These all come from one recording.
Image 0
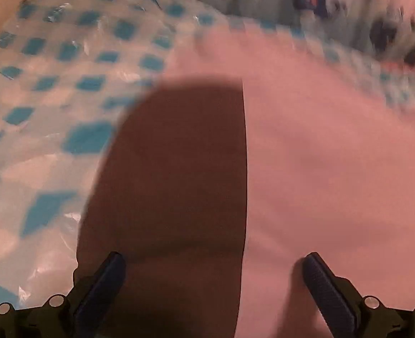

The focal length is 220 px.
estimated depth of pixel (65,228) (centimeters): 13.7
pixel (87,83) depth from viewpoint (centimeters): 34.1
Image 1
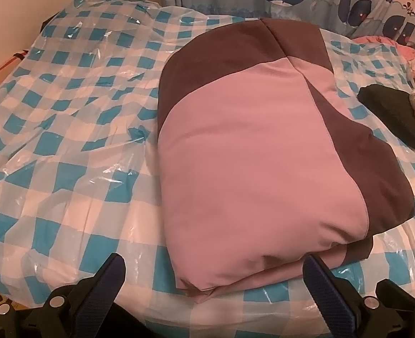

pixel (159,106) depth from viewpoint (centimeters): 29.5
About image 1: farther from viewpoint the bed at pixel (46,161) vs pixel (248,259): bed at pixel (46,161)
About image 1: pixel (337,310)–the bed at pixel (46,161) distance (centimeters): 44.1
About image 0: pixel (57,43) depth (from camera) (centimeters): 35.2
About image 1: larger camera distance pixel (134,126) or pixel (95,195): pixel (134,126)
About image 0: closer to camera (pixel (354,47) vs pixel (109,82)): pixel (109,82)
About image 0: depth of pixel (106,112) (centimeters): 27.4
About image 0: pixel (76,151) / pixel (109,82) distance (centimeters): 20.9
